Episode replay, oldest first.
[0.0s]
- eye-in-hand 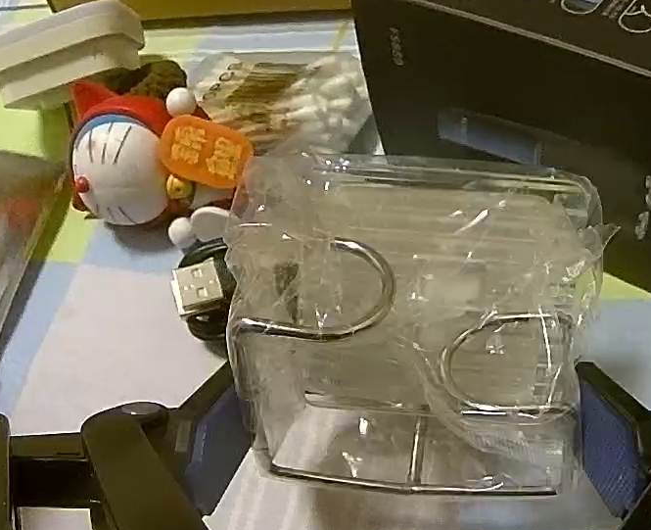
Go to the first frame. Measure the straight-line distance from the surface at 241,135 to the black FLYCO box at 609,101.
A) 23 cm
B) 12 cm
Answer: B
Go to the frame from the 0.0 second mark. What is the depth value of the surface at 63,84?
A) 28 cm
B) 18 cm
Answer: A
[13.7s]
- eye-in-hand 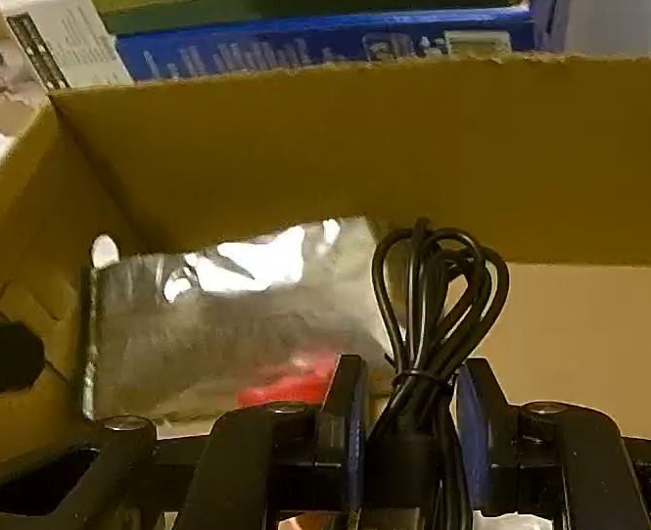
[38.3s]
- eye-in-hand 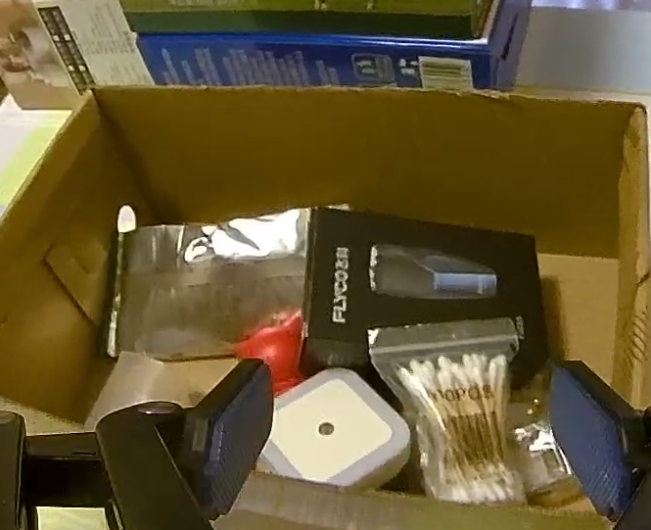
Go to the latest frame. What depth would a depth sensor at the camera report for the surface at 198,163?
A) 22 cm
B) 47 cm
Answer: B
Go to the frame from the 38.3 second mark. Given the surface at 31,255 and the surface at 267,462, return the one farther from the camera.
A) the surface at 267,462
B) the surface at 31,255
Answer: B
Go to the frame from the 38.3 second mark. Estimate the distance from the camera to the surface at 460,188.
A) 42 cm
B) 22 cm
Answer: A
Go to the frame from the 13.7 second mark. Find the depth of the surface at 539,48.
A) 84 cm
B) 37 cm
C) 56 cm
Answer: B
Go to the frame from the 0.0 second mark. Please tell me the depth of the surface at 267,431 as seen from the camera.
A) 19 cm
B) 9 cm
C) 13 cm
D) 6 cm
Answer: C
